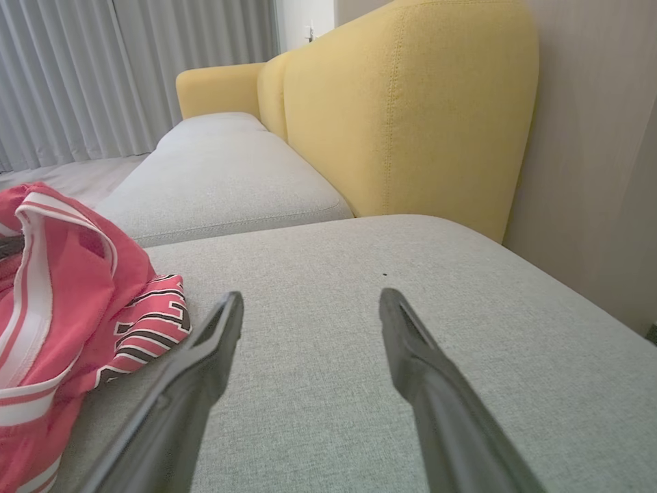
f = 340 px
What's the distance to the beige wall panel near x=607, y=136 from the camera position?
55.3cm

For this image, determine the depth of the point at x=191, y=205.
65.4cm

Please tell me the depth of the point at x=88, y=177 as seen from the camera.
260.7cm

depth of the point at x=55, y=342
18.7cm

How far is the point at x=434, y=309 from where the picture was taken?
29.5cm

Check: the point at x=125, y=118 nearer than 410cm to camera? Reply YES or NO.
YES

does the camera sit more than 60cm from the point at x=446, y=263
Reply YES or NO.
NO

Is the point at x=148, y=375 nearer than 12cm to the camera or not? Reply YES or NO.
NO

